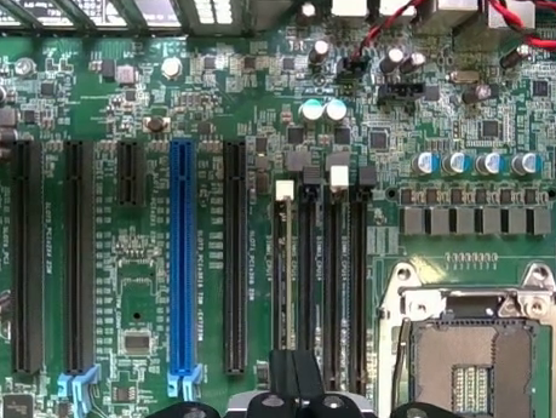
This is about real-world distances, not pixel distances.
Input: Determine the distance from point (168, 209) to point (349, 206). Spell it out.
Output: seven centimetres
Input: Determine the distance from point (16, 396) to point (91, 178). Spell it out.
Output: nine centimetres
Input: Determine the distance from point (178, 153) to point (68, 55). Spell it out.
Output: six centimetres
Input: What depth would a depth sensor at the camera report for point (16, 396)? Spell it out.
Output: nineteen centimetres
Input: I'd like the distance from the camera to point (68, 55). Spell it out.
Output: nineteen centimetres
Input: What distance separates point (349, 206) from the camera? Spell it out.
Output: nineteen centimetres
